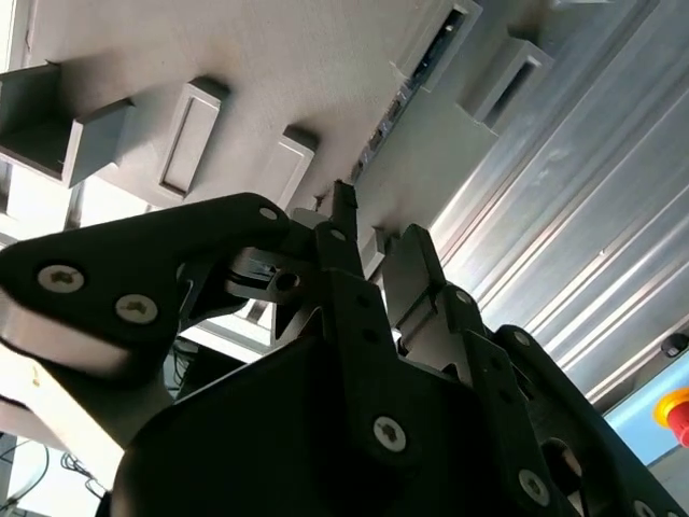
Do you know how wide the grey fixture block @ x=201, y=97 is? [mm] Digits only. 17
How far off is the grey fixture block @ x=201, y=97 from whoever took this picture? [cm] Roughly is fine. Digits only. 19
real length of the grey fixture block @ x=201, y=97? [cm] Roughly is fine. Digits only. 6
